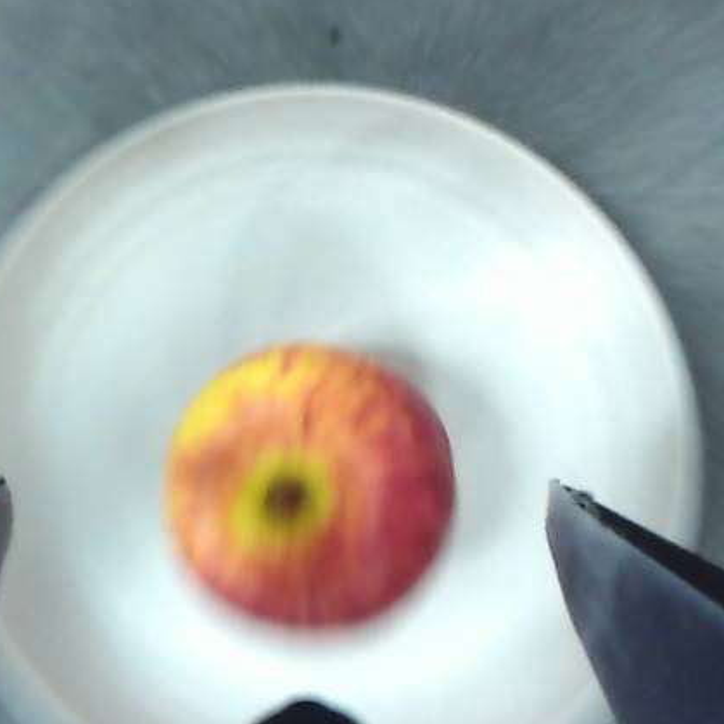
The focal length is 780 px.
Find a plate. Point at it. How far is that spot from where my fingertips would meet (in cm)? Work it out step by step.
Where the fingertips would meet: at (296, 500), depth ≈ 13.4 cm
Plate: at (474, 249), depth ≈ 22.6 cm
Ahead = object depth - fingertip depth = 22.6 - 13.4 = 9.2 cm
Right of the fingertips ≈ 5.1 cm
Down from the fingertips ≈ -5.5 cm
Distance = √(ahead² + right² + down²) = √(9.2² + 5.1² + (-5.5)²) = 11.9 cm
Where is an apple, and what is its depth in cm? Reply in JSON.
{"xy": [310, 482], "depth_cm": 16.6}
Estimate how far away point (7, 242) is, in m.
0.247
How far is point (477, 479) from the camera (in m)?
0.222
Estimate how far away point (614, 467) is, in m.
0.211
